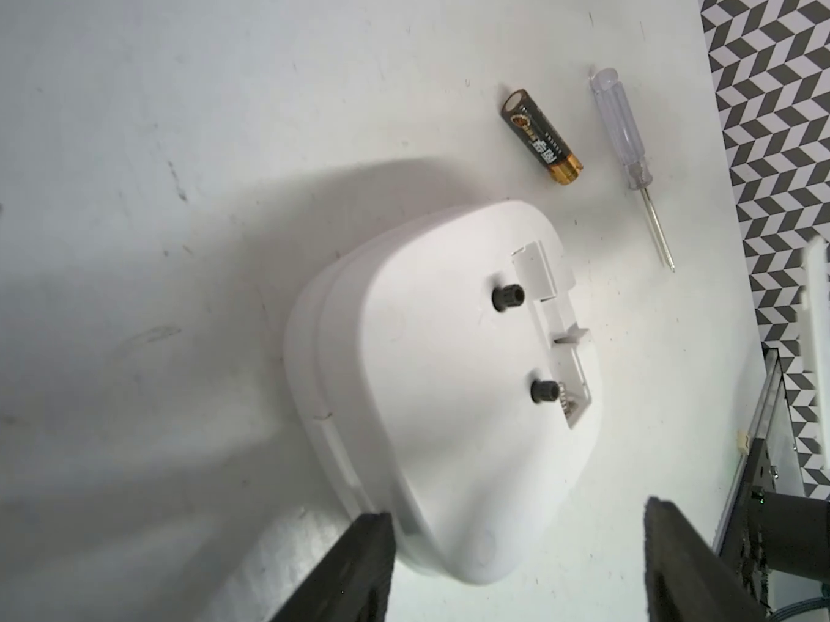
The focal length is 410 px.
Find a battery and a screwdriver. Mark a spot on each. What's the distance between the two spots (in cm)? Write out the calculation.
Battery: pixel (525, 117), depth ≈ 19.1 cm
Screwdriver: pixel (607, 87), depth ≈ 26.8 cm
Gap across the image ≈ 7.9 cm
Depth gap = 26.8 - 19.1 = 7.7 cm
Total distance = √(gap across the image² + depth gap²) = √(7.9² + 7.7²) = 11.0 cm
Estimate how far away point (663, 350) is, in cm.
30.7
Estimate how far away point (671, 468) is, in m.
0.294
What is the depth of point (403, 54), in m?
0.150
